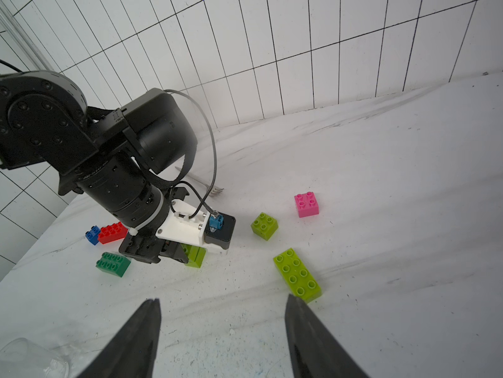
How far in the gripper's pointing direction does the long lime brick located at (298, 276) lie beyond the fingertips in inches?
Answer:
5.5
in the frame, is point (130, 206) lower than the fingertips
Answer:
No.
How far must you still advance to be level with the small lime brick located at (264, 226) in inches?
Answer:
8.8
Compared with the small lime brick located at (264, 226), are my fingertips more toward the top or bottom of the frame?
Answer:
Bottom.
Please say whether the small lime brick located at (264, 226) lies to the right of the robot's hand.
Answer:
Yes.
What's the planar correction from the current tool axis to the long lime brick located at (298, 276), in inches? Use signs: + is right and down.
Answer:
+4.0, +5.2
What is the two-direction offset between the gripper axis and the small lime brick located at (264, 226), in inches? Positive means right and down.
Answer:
+2.7, +4.7
